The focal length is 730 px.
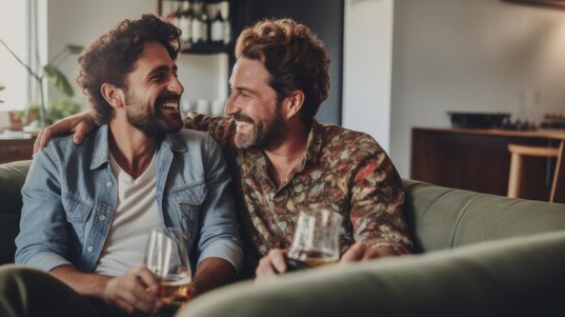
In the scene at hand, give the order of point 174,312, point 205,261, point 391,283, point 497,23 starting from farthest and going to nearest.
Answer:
point 497,23 → point 205,261 → point 174,312 → point 391,283

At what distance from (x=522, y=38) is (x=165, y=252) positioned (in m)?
5.27

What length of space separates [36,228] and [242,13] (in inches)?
161

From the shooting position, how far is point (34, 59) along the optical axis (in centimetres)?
531

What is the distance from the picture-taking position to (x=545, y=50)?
6200 millimetres

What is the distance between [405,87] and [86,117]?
10.9ft

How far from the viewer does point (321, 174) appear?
206cm

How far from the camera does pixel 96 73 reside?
2161mm

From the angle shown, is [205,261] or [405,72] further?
[405,72]

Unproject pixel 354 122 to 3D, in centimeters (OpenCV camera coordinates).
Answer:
(52, -26, 526)

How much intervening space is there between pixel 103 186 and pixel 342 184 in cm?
65

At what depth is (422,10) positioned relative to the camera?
5.13 m

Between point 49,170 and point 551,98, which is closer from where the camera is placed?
point 49,170

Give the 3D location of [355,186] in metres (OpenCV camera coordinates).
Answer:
(0.20, 0.08, 2.00)

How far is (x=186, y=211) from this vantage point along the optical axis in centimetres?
204

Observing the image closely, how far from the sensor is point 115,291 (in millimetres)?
1425

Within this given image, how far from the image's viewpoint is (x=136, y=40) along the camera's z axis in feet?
6.96

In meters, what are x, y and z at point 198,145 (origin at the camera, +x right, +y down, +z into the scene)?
(-0.25, -0.04, 2.12)

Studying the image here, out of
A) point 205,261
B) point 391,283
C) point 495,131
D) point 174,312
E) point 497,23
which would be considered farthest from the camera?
point 497,23

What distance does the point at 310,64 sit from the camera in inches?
88.0

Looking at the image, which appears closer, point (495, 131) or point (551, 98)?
point (495, 131)

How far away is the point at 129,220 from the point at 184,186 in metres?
0.18

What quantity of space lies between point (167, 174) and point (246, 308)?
55.9 inches
